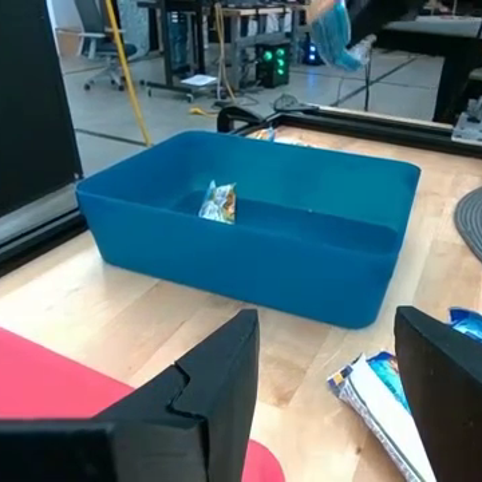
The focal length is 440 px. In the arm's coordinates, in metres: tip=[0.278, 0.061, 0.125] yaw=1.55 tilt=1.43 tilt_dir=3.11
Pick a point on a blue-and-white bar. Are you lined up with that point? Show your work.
Blue-and-white bar: at (380, 394)
Where the gripper would land if lowered straight down: below the picture
Error right in the picture ~ 0.048 m
Error up in the picture ~ 0.079 m
Picture right, in the arm's axes = (cos(yaw), sin(yaw)) = (cos(1.55), sin(1.55)) = (0.021, 1.000)
Picture up, in the arm's axes = (-sin(yaw), cos(yaw)) = (-1.000, 0.021)
Move = error right * picture right + error up * picture up = 0.048 * (0.021, 1.000) + 0.079 * (-1.000, 0.021) = (-0.078, 0.050) m
Target = tip + move = (0.278, 0.061) + (-0.078, 0.050) = (0.200, 0.111) m
Length of the move = sqrt((-0.078)**2 + 0.050**2) = 0.093 m
Lined up (within 0.02 m)? 0.093 >= 0.02, so no
